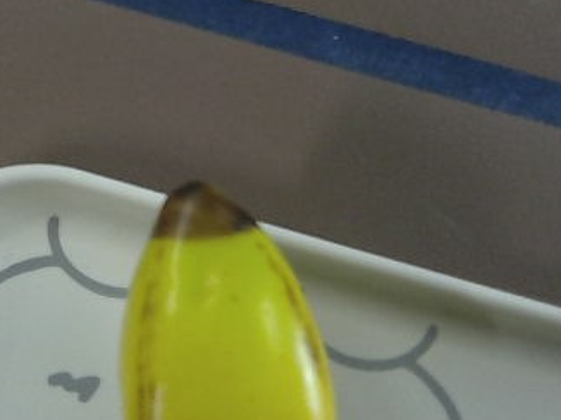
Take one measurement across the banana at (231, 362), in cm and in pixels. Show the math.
True size ≈ 3.1 cm
Edges: (122, 369), (323, 357)
Apparent size = √((323 − 122)² + (369 − 357)²) = 201 px
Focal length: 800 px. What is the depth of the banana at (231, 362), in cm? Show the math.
Depth = focal length × true size / apparent size = 800 × 3.1 / 201 = 12.3 cm
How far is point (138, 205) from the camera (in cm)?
16.9
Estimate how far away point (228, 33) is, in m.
0.18
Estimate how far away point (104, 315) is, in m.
0.17
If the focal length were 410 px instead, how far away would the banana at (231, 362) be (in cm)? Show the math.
Depth = focal length × true size / apparent size = 410 × 3.1 / 201 = 6.3 cm
